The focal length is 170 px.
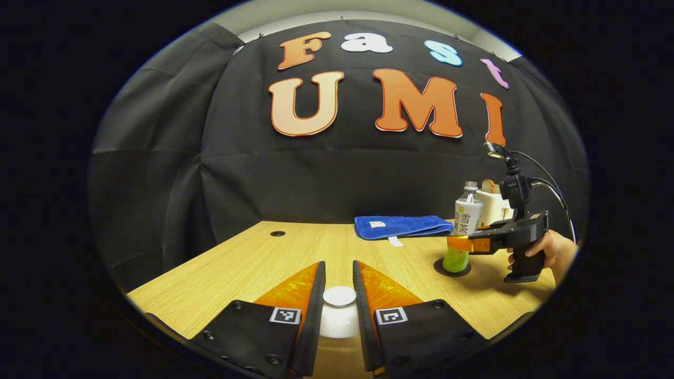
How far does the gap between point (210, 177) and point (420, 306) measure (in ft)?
2.510

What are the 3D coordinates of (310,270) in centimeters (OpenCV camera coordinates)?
(-2.1, 7.1, 12.3)

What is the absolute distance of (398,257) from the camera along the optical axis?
377mm

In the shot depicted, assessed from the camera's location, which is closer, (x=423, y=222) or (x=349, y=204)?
(x=423, y=222)

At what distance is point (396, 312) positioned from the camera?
61 mm

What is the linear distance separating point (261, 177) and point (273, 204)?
133mm

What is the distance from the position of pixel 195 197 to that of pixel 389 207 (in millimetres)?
774

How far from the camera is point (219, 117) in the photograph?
1.664 feet

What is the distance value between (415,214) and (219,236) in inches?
33.65

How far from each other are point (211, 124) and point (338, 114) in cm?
53.1

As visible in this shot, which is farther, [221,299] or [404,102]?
[404,102]

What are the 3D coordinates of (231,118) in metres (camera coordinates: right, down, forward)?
(-0.435, -0.351, 0.531)

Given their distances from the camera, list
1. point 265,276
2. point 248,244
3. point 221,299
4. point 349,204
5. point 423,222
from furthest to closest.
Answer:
point 349,204
point 423,222
point 248,244
point 265,276
point 221,299

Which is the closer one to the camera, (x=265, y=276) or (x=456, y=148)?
(x=265, y=276)

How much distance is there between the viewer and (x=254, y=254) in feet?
1.263

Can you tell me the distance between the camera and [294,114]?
554mm

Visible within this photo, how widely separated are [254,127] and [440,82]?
0.787 meters

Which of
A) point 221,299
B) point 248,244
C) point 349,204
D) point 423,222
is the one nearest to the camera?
point 221,299

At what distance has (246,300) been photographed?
0.199m

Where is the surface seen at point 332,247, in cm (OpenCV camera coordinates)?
(-1.4, 17.6, 46.6)

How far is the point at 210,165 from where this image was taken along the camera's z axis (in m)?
0.541

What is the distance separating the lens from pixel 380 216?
627 mm

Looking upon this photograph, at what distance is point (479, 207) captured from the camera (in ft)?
0.749
